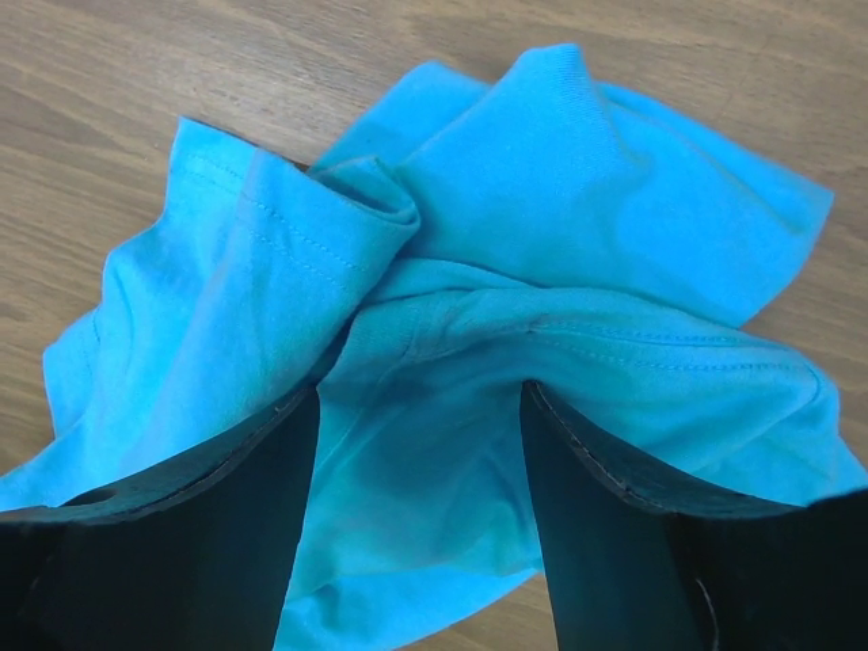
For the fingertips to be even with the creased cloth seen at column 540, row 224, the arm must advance 3.1 cm.
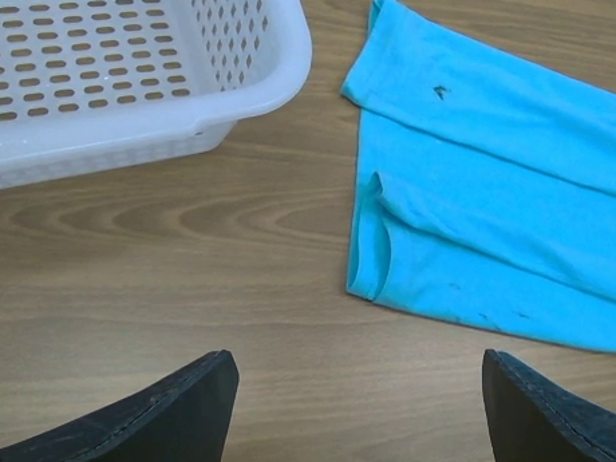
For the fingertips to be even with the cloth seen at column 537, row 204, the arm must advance 21.7 cm.
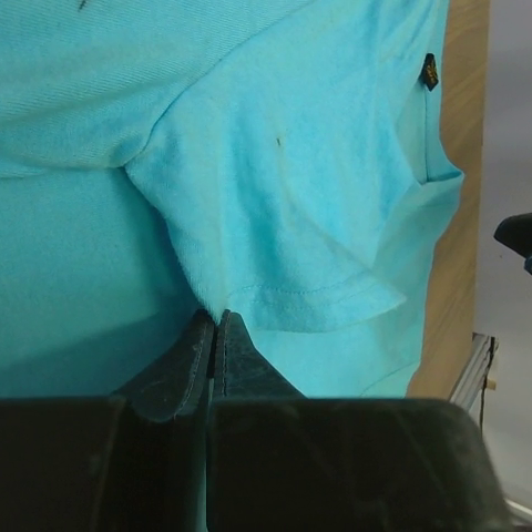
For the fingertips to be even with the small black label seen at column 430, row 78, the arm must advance 16.4 cm.
